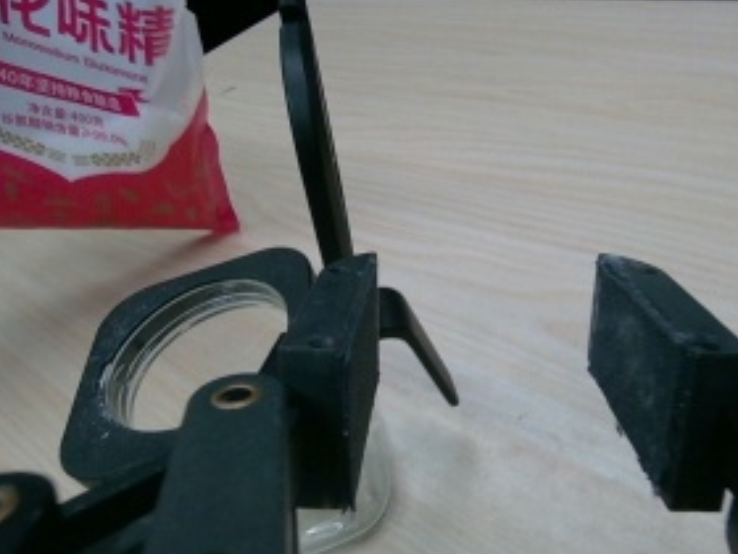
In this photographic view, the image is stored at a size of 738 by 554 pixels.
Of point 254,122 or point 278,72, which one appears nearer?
point 254,122

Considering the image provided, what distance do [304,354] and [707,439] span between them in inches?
2.03

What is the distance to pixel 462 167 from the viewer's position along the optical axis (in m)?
0.350

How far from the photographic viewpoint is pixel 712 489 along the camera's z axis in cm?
6.9

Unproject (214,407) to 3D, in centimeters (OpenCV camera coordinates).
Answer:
(-1.7, 1.5, 6.8)

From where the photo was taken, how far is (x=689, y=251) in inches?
9.83

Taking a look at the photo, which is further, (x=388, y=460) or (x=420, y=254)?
(x=420, y=254)

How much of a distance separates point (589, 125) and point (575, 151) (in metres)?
0.029

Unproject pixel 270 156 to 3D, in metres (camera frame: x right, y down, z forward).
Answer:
(-0.070, -0.088, 0.427)

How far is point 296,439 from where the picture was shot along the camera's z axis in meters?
0.071

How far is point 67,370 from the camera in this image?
32.0 centimetres

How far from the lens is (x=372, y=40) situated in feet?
1.764

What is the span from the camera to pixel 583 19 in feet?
1.492

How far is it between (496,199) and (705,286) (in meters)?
0.121

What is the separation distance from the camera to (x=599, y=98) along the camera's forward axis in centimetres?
36.2

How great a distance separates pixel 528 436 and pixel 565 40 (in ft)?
1.147

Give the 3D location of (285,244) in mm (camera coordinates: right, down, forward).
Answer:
(-47, -20, 345)

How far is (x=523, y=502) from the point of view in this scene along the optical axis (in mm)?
195

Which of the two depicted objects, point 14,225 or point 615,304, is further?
point 14,225

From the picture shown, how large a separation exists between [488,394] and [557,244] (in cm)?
9.3

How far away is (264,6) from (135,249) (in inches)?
53.97

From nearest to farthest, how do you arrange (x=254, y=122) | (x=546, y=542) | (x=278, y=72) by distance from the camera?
(x=546, y=542) → (x=254, y=122) → (x=278, y=72)

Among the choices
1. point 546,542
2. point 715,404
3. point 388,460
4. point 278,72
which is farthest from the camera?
point 278,72
